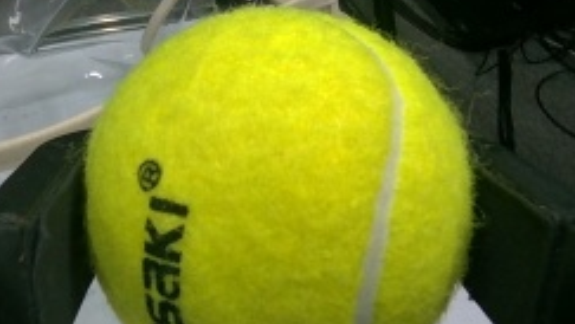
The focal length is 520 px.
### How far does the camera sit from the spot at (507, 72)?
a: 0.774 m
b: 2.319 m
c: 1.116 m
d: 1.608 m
d: 1.608 m

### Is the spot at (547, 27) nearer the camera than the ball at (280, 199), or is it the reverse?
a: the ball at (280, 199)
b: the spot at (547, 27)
a: the ball at (280, 199)

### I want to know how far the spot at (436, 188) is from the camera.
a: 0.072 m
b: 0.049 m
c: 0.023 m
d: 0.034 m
a: 0.072 m

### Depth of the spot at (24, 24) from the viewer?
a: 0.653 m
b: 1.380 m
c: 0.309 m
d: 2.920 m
c: 0.309 m

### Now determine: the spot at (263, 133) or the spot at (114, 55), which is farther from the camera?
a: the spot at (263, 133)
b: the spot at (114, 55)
b: the spot at (114, 55)

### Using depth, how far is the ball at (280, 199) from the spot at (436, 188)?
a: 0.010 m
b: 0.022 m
b: 0.022 m

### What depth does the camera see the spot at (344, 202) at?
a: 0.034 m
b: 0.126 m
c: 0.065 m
c: 0.065 m

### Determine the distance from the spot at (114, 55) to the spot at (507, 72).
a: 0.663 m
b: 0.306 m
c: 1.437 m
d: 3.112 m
c: 1.437 m

